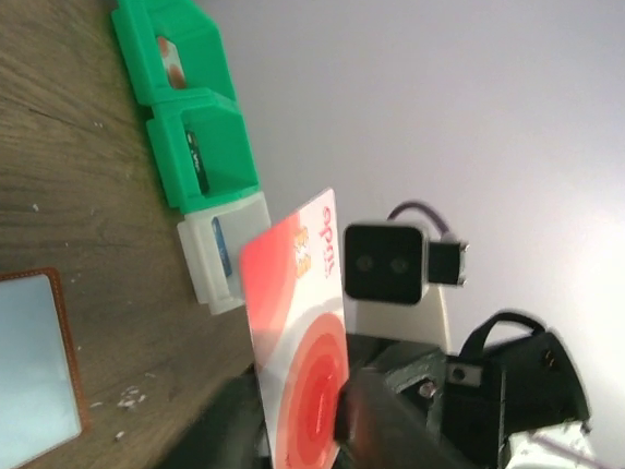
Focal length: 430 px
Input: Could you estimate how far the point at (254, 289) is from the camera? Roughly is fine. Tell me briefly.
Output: Looks like 86 mm.
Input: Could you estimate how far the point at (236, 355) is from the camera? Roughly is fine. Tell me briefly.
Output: Looks like 603 mm.
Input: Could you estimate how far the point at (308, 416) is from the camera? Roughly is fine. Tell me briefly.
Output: Looks like 113 mm.
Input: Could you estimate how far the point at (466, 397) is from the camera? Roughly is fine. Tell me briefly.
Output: Looks like 204 mm.
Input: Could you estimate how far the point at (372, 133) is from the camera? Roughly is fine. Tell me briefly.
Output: Looks like 755 mm.
